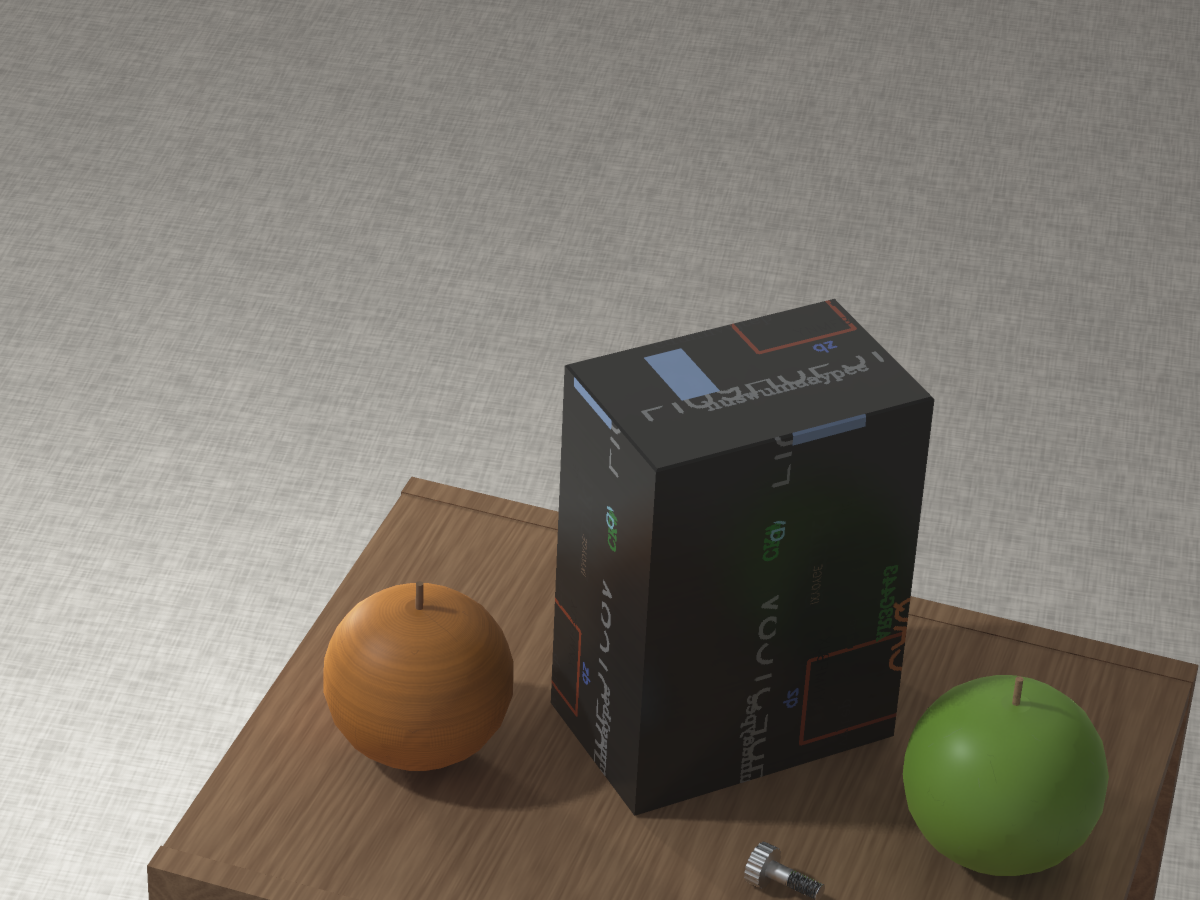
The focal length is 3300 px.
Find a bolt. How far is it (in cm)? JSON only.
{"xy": [772, 869], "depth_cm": 106.8}
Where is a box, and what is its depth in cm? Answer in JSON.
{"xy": [735, 551], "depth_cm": 105.2}
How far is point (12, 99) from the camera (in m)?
2.485
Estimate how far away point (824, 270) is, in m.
2.336
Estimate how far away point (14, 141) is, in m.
2.435
